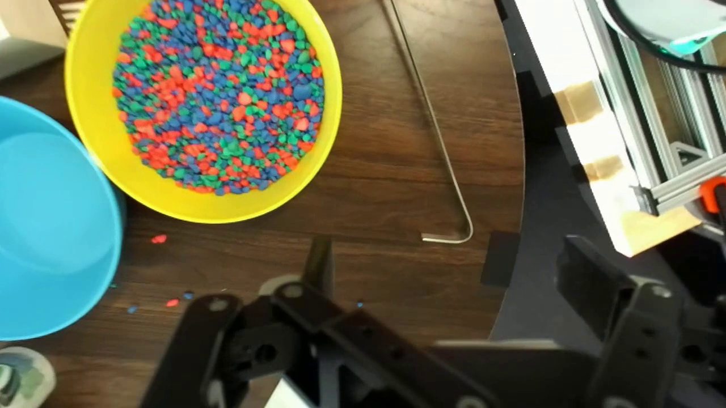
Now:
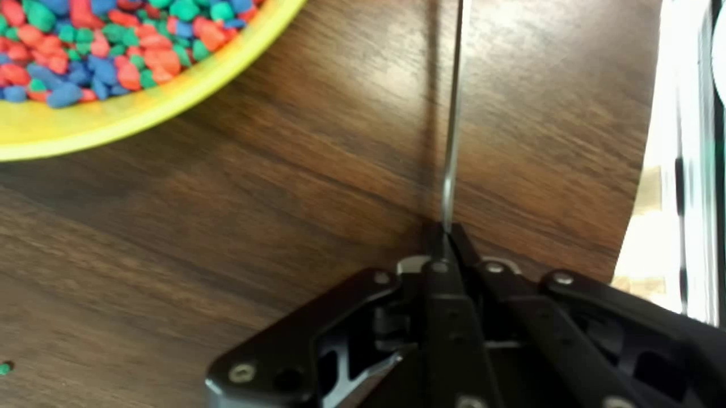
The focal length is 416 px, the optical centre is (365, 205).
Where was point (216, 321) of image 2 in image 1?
[336, 255]
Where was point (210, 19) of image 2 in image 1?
[301, 140]
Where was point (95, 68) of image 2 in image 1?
[268, 171]
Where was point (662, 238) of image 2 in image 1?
[607, 130]
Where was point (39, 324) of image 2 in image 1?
[265, 276]
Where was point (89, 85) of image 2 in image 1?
[267, 177]
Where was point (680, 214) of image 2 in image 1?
[613, 111]
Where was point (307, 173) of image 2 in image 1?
[355, 178]
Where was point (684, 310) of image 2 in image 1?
[636, 175]
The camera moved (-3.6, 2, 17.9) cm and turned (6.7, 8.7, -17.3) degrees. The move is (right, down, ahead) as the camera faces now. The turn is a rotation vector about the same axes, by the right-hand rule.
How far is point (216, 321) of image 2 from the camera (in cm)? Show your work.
Same point in image 1: (336, 255)
Lens distortion: small
Without the rotation = (336, 255) rotated by (-6.7, -8.7, 17.3) degrees = (249, 285)
Shift in y = 285 - 321 = -36 px
Pixels from centre = 285 - 205 = 80 px
Depth = (focal length * move down - pixels from centre * move ahead) / shift = (416 * 2 - 80 * 17.9) / (-36) = (832 - 1432) / (-36) = -600 / (-36) = 16.7 cm
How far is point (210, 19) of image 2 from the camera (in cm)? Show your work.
Same point in image 1: (301, 140)
Lens distortion: small
Without the rotation = (301, 140) rotated by (-6.7, -8.7, 17.3) degrees = (252, 161)
Shift in y = 161 - 19 = 142 px
Pixels from centre = 161 - 205 = -44 px
Depth = (focal length * move down - pixels from centre * move ahead) / shift = (416 * 2 - (-44) * 17.9) / 142 = (832 - (-787.6)) / 142 = 1619.6 / 142 = 11.4 cm
